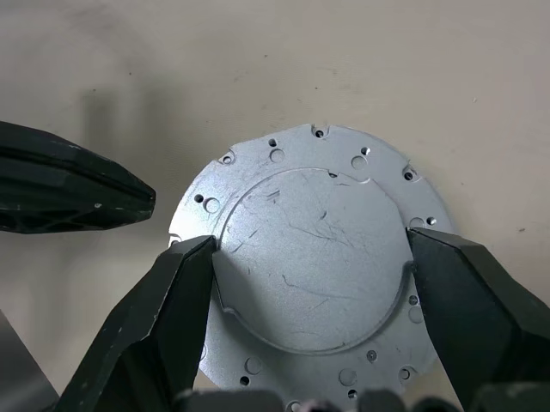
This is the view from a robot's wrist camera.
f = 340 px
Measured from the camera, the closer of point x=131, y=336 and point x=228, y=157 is point x=131, y=336.
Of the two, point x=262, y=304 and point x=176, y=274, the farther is point x=262, y=304.
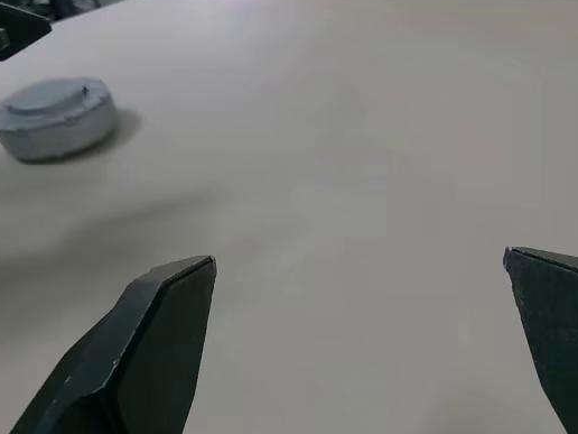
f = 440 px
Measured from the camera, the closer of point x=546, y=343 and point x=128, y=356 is point x=128, y=356.
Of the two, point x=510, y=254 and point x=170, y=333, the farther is point x=510, y=254.
